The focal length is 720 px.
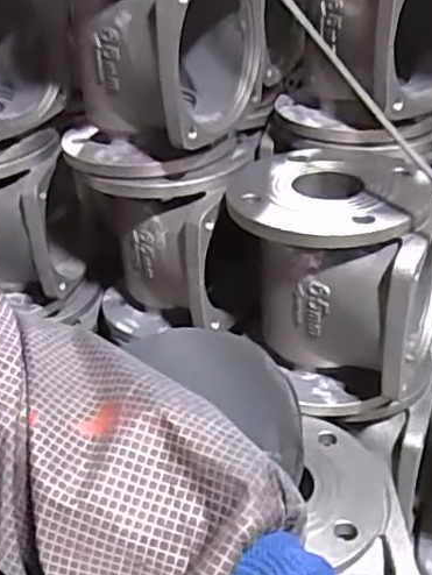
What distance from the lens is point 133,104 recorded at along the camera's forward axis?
662 mm

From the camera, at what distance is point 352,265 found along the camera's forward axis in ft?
1.999

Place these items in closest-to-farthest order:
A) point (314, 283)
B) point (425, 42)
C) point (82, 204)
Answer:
1. point (314, 283)
2. point (425, 42)
3. point (82, 204)

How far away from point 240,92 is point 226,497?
0.515 m

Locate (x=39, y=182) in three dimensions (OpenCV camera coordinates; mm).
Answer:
(-185, -110, 743)

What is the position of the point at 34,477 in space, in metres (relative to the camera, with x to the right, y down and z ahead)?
(-0.067, 0.071, 0.262)

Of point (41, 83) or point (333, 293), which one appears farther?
point (41, 83)

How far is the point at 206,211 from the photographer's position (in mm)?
672

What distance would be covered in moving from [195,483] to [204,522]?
0.044 ft

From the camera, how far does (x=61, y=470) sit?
265mm

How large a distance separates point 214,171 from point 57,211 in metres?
0.297

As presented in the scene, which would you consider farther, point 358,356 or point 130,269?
point 130,269

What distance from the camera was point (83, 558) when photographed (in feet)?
0.836

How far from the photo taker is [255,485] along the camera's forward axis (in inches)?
9.50

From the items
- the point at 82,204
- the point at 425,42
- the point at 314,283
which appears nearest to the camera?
the point at 314,283

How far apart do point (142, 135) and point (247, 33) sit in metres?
0.139

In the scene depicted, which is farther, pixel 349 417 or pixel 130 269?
pixel 130 269

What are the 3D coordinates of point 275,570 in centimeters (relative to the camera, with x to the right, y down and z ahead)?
(1.9, 9.4, 23.7)

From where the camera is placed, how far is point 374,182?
25.28 inches

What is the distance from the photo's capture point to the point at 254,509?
0.236m

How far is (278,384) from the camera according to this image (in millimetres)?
379

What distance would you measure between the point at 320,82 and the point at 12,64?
33.6 centimetres

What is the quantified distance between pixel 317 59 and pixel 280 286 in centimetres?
24.5
